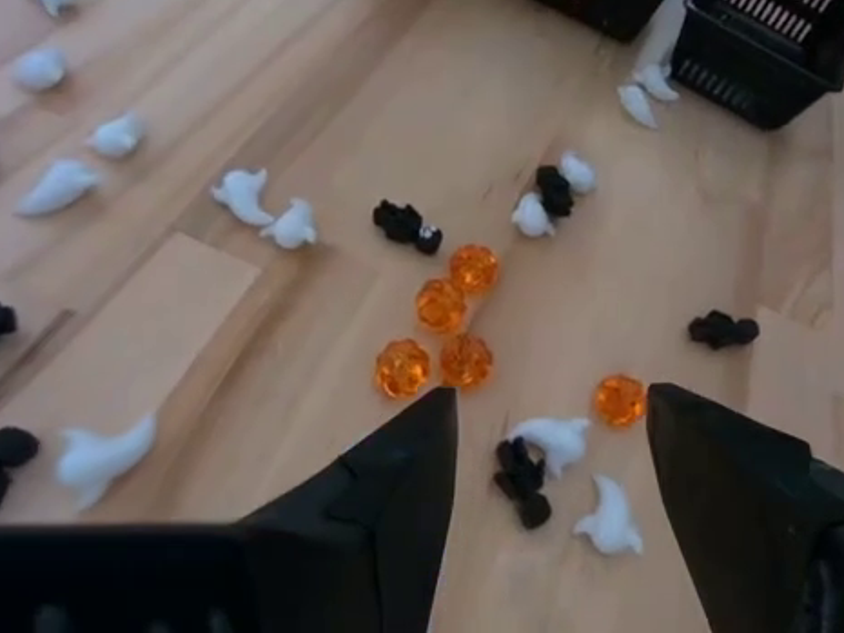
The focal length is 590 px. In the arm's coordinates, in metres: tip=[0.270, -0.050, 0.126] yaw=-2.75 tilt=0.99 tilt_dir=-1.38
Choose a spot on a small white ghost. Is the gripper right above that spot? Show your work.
Small white ghost: pixel (66, 182)
Going straight down, the gripper lands at: (433, 565)
Gap right in the image ≈ -0.170 m
Gap up in the image ≈ 0.139 m
Image right, in the arm's axes = (cos(yaw), sin(yaw)) = (cos(-2.75), sin(-2.75)) = (-0.924, -0.382)
Image up, in the arm's axes = (-sin(yaw), cos(yaw)) = (0.382, -0.924)
Move = gap right * image right + gap up * image up = -0.170 * (-0.924, -0.382) + 0.139 * (0.382, -0.924) = (0.210, -0.063) m
Goal = tip + move = (0.270, -0.050) + (0.210, -0.063) = (0.480, -0.113) m
Distance to move = sqrt(0.210^2 + (-0.063)^2) = 0.219 m
Lined up (within 0.02 m)? 0.219 >= 0.02, so no
